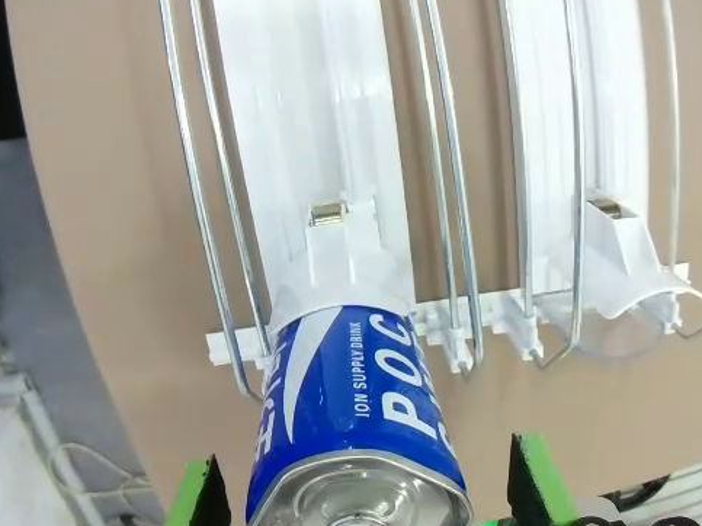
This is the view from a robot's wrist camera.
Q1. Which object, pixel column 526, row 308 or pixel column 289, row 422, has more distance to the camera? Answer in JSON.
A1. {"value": "pixel column 526, row 308"}

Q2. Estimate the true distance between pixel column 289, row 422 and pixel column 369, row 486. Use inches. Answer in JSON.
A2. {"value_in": 1.0}

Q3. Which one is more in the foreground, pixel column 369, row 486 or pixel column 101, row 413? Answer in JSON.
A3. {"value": "pixel column 369, row 486"}

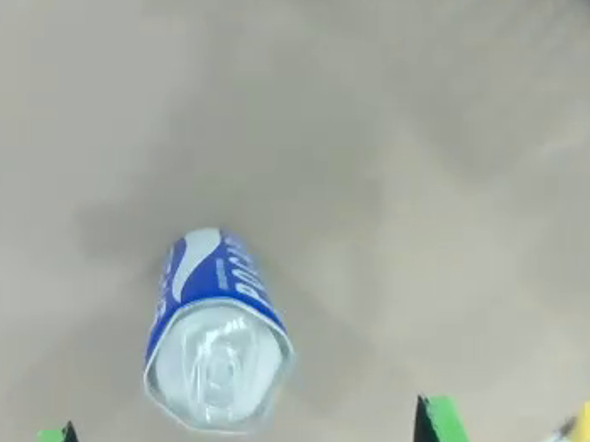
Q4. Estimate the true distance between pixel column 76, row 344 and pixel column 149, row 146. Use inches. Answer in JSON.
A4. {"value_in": 4.7}

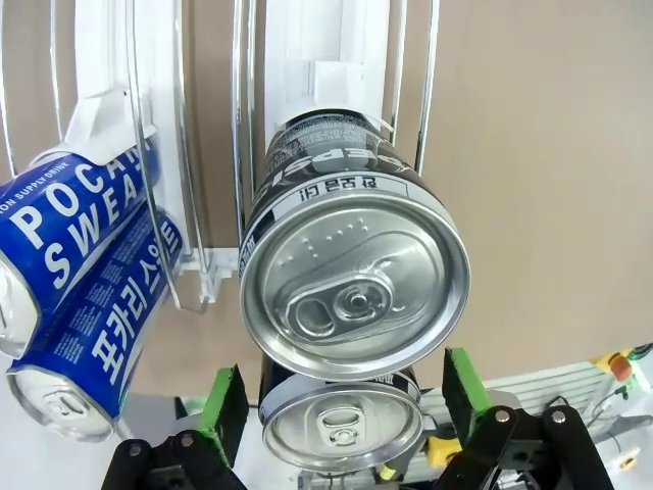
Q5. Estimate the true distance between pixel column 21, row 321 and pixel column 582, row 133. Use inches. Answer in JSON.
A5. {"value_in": 12.8}

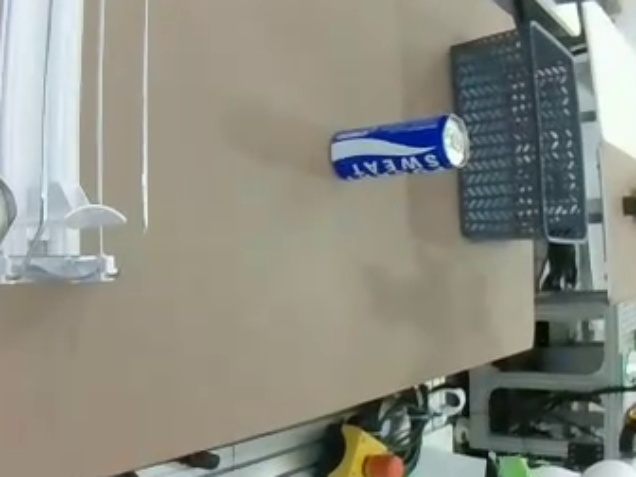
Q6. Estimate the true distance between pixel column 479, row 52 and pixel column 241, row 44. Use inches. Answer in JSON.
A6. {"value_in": 17.5}

